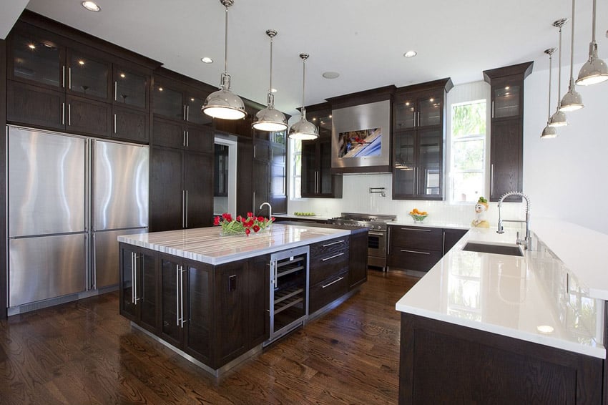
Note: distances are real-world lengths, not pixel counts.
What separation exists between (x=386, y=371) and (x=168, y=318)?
1691 millimetres

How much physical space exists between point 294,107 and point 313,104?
443mm

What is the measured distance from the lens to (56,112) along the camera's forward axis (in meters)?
3.21

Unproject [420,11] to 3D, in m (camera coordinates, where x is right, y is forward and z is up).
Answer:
(1.15, 2.84, 1.88)

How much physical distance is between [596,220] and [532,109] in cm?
173

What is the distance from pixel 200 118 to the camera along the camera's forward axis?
4777 millimetres

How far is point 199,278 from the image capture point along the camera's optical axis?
1989 millimetres

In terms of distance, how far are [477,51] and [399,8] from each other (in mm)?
1507

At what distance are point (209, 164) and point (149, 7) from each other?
95.6 inches

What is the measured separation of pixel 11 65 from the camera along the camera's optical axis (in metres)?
2.91

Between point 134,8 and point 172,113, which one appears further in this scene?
point 172,113

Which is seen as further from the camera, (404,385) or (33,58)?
(33,58)

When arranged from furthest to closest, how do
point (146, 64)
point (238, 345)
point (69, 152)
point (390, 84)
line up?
point (390, 84) → point (146, 64) → point (69, 152) → point (238, 345)

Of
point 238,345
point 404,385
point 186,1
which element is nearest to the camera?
point 404,385

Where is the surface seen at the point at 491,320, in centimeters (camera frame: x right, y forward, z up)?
(65, 101, -41)

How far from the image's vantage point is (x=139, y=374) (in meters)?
2.02

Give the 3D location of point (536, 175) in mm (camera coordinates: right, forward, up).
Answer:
(3364, 4184, 388)

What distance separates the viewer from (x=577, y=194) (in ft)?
13.0

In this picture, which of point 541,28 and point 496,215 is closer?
point 541,28

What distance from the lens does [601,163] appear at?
12.5 ft

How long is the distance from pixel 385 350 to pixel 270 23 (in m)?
3.38

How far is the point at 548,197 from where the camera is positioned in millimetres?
4117

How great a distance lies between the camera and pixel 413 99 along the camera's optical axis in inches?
191
